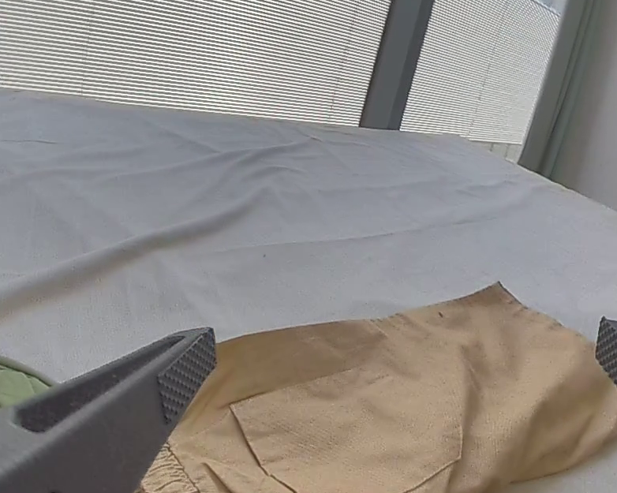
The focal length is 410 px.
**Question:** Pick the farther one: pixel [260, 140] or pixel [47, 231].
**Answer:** Pixel [260, 140].

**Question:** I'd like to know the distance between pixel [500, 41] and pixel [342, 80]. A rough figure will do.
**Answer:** 825 millimetres.

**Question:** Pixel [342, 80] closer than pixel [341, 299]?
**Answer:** No.

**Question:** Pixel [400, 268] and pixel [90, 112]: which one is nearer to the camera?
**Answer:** Pixel [400, 268].

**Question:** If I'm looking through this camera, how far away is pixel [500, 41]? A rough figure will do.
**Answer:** 1551 millimetres.

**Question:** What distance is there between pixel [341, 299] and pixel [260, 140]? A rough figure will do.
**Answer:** 611 millimetres.

